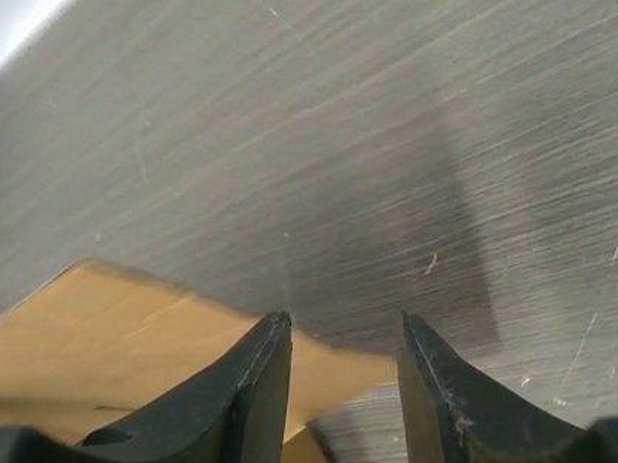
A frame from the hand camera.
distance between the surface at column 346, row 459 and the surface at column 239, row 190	181 millimeters.
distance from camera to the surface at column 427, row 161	297 millimeters.
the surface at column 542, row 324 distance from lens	256 millimeters.
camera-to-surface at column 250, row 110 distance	382 millimeters.
